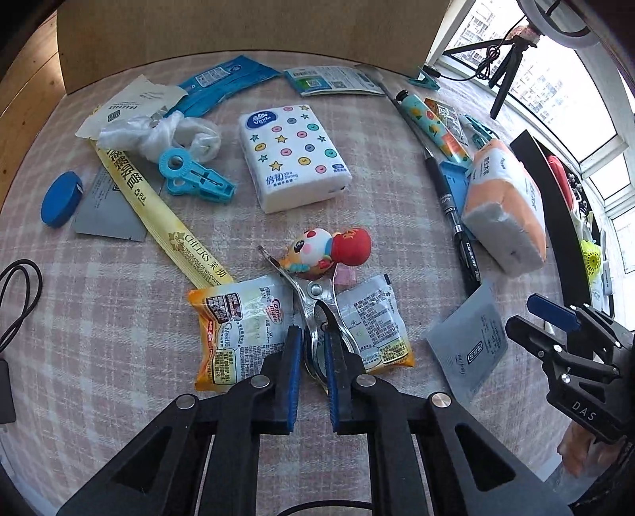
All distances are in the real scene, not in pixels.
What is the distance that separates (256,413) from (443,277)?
152 mm

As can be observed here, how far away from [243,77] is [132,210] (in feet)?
0.55

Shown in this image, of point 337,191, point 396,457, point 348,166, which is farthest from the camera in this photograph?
point 348,166

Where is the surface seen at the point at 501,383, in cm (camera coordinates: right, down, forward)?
(16.2, 9.8, 14.7)

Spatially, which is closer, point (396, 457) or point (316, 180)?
point (396, 457)

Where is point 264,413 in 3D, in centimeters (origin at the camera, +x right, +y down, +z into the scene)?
(-1.5, 4.4, 6.5)

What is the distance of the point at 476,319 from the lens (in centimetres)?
14.2

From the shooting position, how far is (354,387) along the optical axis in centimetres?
7.4

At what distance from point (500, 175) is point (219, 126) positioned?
0.23 metres

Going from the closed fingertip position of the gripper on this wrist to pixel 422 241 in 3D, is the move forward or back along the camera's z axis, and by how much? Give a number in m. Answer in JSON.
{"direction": "forward", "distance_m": 0.034}

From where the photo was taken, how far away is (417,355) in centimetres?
14.1

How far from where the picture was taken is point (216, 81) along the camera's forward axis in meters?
0.17

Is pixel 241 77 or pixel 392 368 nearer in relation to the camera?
pixel 392 368

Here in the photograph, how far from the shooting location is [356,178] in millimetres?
168

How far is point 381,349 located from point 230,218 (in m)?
0.12

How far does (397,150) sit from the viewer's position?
0.19m

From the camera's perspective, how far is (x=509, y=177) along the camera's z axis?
138mm

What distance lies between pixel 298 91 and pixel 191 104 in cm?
9.9

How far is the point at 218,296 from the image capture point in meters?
0.11

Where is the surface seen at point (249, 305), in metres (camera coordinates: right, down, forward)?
(-0.031, 0.018, 0.116)

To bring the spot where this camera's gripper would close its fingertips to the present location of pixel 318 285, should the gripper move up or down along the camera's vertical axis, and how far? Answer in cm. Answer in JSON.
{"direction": "up", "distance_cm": 2.6}

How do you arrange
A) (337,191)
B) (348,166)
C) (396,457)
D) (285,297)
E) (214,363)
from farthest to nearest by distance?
(348,166) → (337,191) → (285,297) → (214,363) → (396,457)

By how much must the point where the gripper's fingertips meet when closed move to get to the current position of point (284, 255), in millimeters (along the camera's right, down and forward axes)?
(-17, -43, 13)

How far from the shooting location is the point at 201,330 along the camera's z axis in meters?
0.11

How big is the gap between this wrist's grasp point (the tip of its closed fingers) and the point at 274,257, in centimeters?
4.9

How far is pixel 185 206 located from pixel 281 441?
15.5cm

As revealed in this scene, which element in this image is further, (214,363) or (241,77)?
(241,77)
